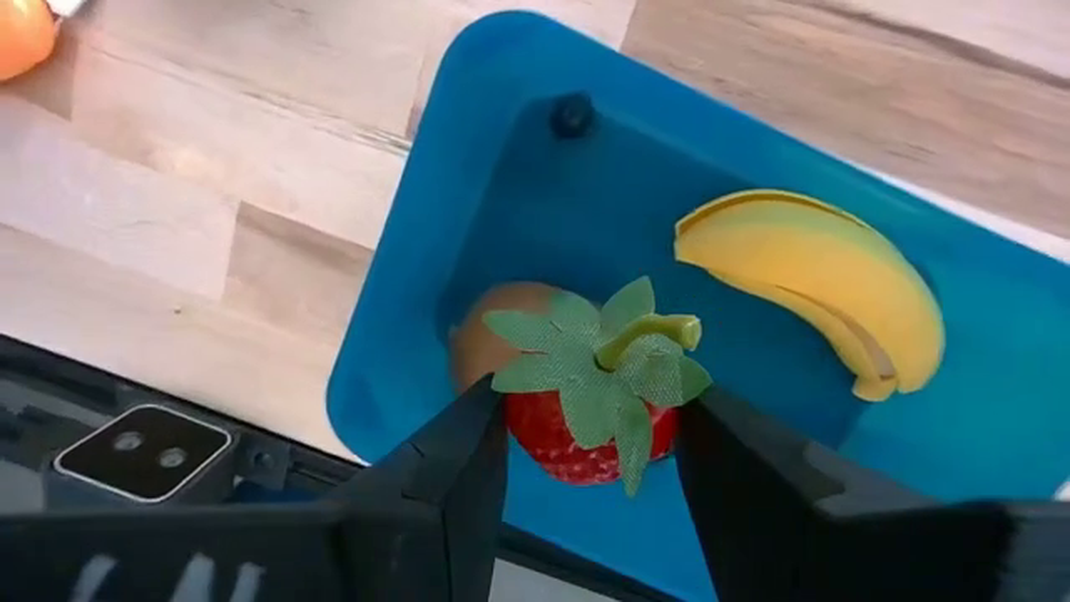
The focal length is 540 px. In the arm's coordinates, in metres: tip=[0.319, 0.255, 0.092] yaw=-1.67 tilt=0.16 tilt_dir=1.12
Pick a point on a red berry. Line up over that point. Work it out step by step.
Red berry: pixel (585, 467)
Going straight down, the gripper lands at: (598, 392)
Gap right in the image ~ -0.001 m
Gap up in the image ~ -0.005 m
Image right, in the arm's axes = (cos(yaw), sin(yaw)) = (cos(-1.67), sin(-1.67)) = (-0.099, -0.995)
Image up, in the arm's axes = (-sin(yaw), cos(yaw)) = (0.995, -0.099)
Move = gap right * image right + gap up * image up = -0.001 * (-0.099, -0.995) + (-0.005) * (0.995, -0.099) = (-0.005, 0.001) m
Goal = tip + move = (0.319, 0.255) + (-0.005, 0.001) = (0.314, 0.256) m
Distance to move = sqrt((-0.005)**2 + 0.001**2) = 0.005 m
Lined up before the move (within 0.02 m)? 0.005 < 0.02, so yes
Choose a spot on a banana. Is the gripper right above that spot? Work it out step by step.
Banana: pixel (786, 248)
Going straight down, the gripper lands at: (598, 392)
Gap right in the image ~ 0.051 m
Gap up in the image ~ 0.017 m
Image right, in the arm's axes = (cos(yaw), sin(yaw)) = (cos(-1.67), sin(-1.67)) = (-0.099, -0.995)
Image up, in the arm's axes = (-sin(yaw), cos(yaw)) = (0.995, -0.099)
Move = gap right * image right + gap up * image up = 0.051 * (-0.099, -0.995) + 0.017 * (0.995, -0.099) = (0.012, -0.052) m
Goal = tip + move = (0.319, 0.255) + (0.012, -0.052) = (0.331, 0.203) m
Distance to move = sqrt(0.012**2 + (-0.052)**2) = 0.053 m
Lined up (within 0.02 m)? 0.053 >= 0.02, so no
